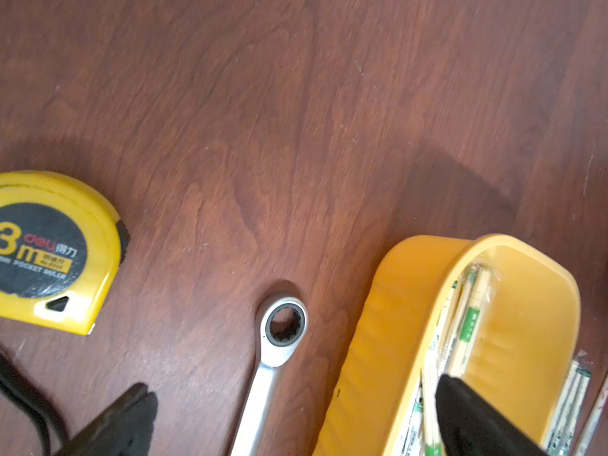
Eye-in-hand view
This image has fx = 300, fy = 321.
From the camera's view, which side of the gripper, right or left, is the same side the yellow tape measure is on? left
Is the pixel column number of the yellow tape measure lower than that of the image's centre column? yes
